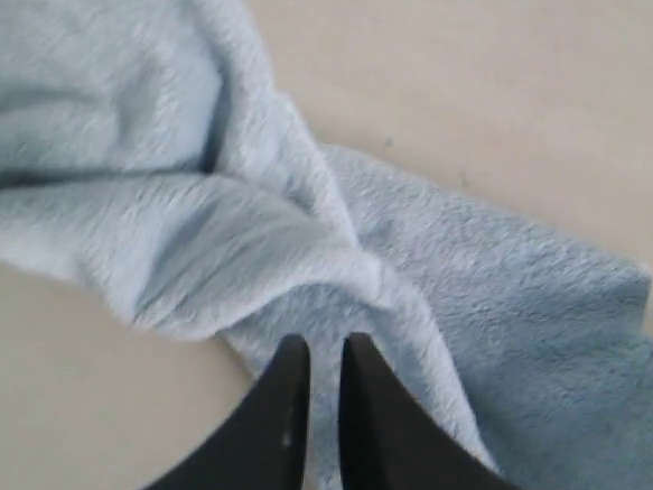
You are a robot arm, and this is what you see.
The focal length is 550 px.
The camera is separated from point (x=249, y=14) by 0.266 meters.
Point (x=453, y=469) lies at a distance from point (x=25, y=306) of about 0.244 meters.
The image puts point (x=512, y=169) at a depth of 0.250 meters.
Comparing point (x=453, y=469) and point (x=342, y=108), the more distant object is point (x=342, y=108).
Between point (x=261, y=354) and point (x=25, y=306), the nearer to the camera turns out to be point (x=261, y=354).
Point (x=310, y=103) appears at a camera distance of 0.265 meters.
